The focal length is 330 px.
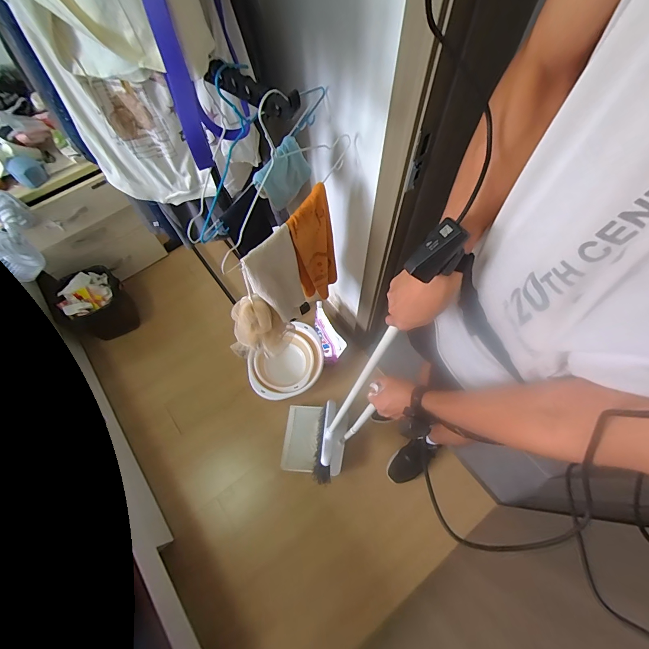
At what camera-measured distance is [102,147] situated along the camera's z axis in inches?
28.72

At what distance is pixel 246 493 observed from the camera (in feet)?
4.03

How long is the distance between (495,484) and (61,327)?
1.76 m

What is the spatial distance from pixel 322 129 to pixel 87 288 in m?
1.14

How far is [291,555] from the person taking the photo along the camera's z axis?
1149 mm

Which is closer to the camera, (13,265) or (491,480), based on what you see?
(13,265)

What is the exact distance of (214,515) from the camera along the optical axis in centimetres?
118.3

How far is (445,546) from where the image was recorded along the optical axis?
112.7 centimetres

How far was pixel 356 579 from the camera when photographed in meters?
1.10

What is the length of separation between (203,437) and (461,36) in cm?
131.6

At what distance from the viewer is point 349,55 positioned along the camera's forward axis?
571mm

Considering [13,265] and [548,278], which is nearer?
[548,278]

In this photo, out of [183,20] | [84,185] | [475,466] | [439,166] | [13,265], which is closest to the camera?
[183,20]

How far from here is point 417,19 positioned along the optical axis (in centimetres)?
43.1

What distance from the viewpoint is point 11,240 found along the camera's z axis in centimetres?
99.8

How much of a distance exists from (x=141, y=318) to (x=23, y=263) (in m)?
0.50

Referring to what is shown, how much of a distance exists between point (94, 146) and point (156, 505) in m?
1.10

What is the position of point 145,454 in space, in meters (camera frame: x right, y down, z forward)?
(-0.644, 0.469, 1.188)

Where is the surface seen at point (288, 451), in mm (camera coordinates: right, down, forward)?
(-134, 470, 1217)

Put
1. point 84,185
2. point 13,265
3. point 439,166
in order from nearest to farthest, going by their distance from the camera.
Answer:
point 439,166
point 13,265
point 84,185

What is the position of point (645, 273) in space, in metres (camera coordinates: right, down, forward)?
(0.212, -0.034, 0.218)

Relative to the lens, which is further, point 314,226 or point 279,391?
point 279,391

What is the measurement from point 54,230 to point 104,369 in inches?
21.50
